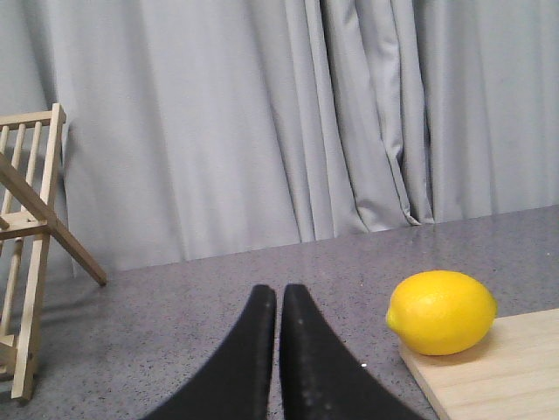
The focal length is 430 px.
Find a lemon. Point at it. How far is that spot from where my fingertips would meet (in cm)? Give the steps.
Where the fingertips would meet: pixel (278, 314), depth: about 11.6 cm
Lemon: pixel (441, 311), depth: about 32.7 cm
Forward = object depth - fingertip depth = 32.7 - 11.6 = 21.1 cm
Right of the fingertips: about 12.2 cm
Down from the fingertips: about 5.7 cm
Distance = sqrt(forward^2 + right^2 + down^2) = sqrt(21.1^2 + 12.2^2 + 5.7^2) = 25.0 cm
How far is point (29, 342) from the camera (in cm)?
41.7
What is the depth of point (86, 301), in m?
0.608
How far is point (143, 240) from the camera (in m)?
0.709
